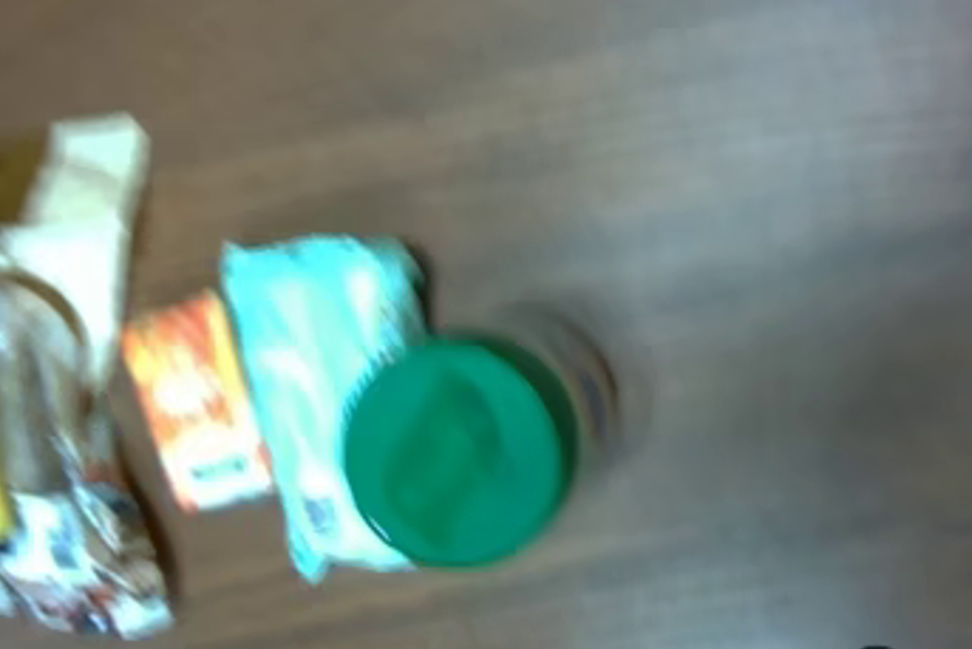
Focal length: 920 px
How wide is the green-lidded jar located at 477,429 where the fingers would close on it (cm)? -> Around 5.9 cm across.
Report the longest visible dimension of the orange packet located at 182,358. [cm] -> close to 7.9 cm
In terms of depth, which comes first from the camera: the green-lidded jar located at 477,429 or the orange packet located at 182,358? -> It looks like the green-lidded jar is nearer.
